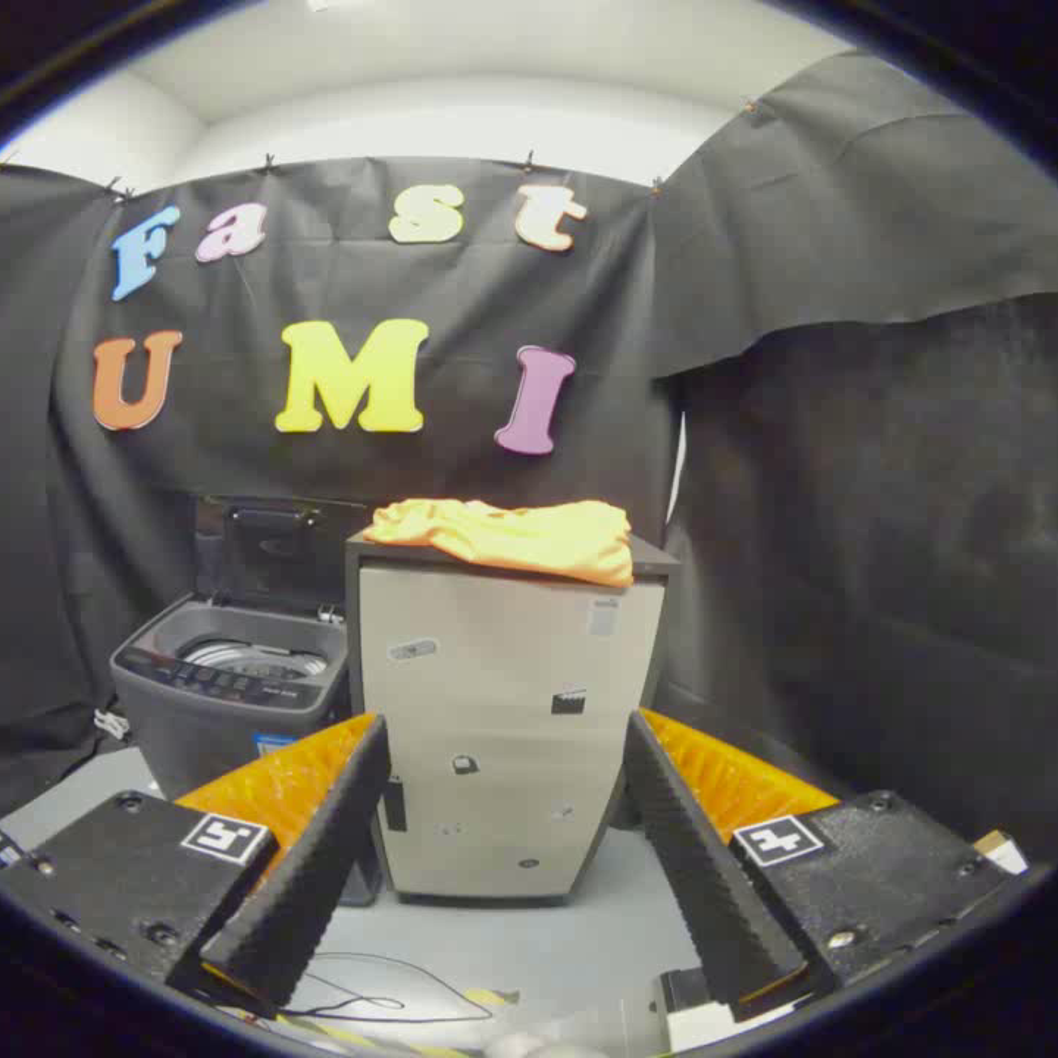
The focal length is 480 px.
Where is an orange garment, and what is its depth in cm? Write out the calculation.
Position in the image: (512, 535)
Edges: (383, 508), (630, 548)
Size in the image = √((630 − 383)² + (548 − 508)²) = 250 px
Real size ≈ 30.2 cm
Depth = focal length × real size / size in the image = 480 × 30.2 / 250 = 58.0 cm
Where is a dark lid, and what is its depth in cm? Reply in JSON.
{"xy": [274, 551], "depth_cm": 77.9}
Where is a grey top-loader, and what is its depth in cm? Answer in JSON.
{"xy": [225, 706], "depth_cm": 51.1}
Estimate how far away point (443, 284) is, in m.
1.009
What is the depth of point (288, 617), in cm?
77.4
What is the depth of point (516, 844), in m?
0.662
